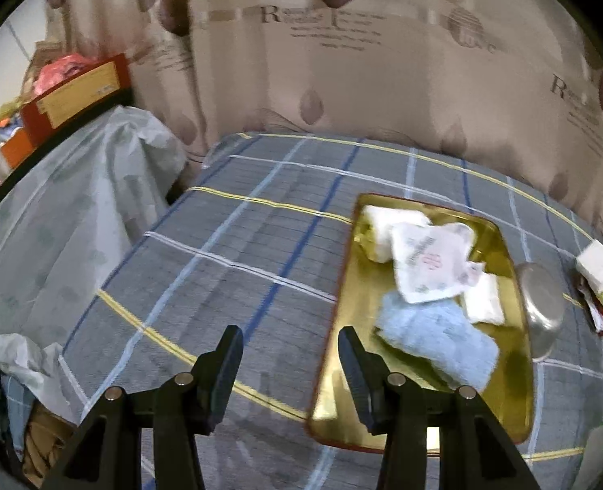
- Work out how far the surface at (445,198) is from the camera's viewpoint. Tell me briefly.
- The depth of the surface at (445,198) is 0.328m.
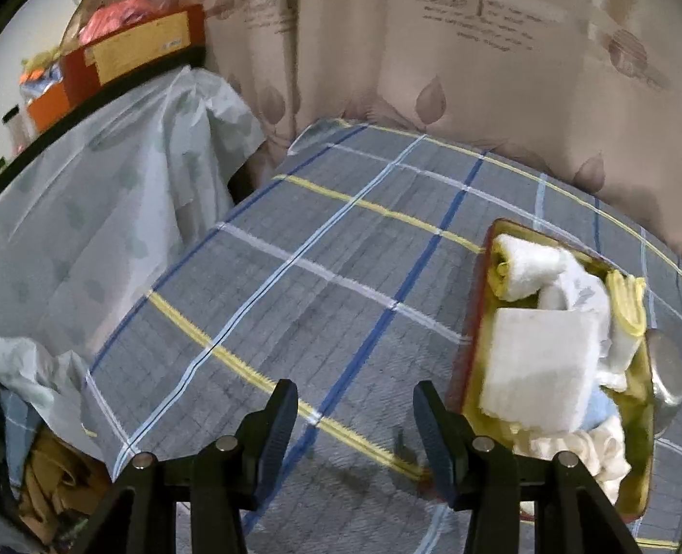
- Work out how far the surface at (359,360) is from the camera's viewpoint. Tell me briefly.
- The depth of the surface at (359,360) is 0.209m.
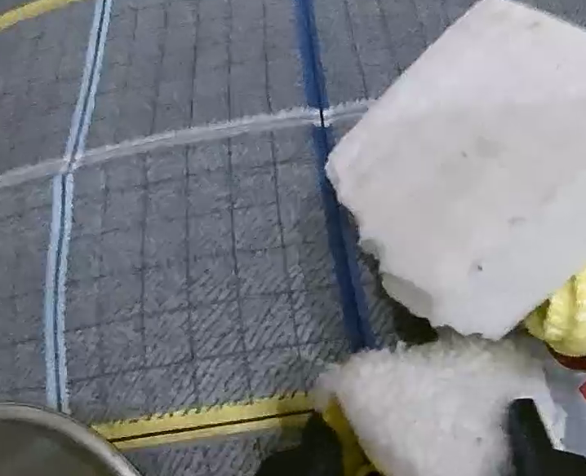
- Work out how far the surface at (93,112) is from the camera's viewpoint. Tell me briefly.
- The depth of the surface at (93,112) is 0.202m.
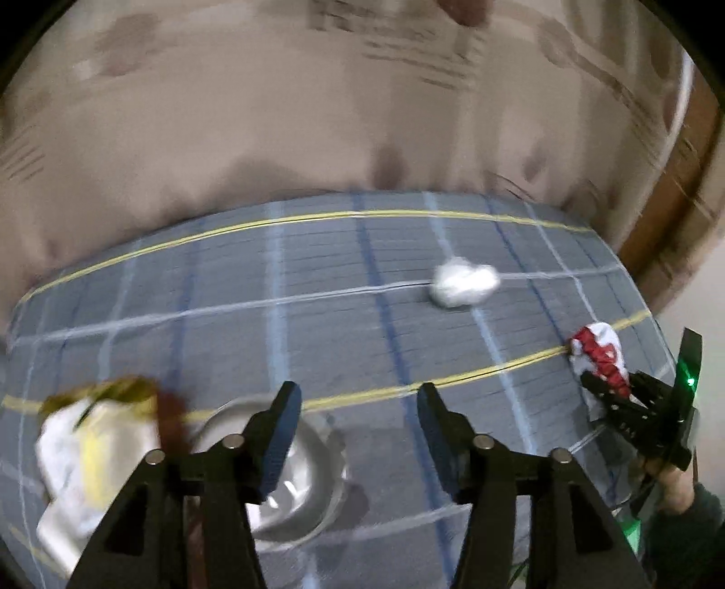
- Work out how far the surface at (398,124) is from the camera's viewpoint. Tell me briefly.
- The depth of the surface at (398,124) is 0.277m.
